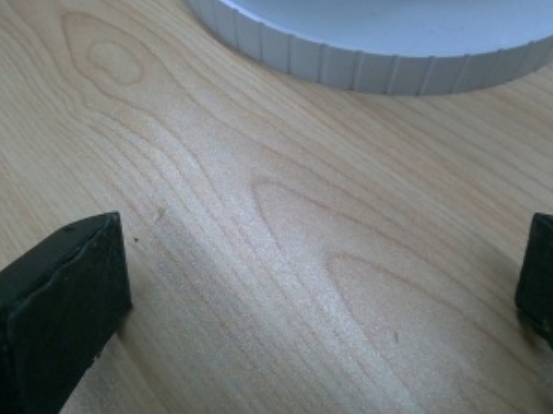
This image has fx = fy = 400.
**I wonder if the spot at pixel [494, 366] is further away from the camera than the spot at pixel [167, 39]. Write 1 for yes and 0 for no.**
0

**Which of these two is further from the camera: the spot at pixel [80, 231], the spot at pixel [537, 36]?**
the spot at pixel [537, 36]

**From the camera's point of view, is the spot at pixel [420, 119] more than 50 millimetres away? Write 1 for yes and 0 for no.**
1

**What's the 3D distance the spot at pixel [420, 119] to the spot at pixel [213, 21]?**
approx. 74 millimetres

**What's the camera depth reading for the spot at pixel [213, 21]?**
approx. 132 millimetres

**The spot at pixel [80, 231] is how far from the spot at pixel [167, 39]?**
approx. 87 millimetres

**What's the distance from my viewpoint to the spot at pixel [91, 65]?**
approx. 130 millimetres

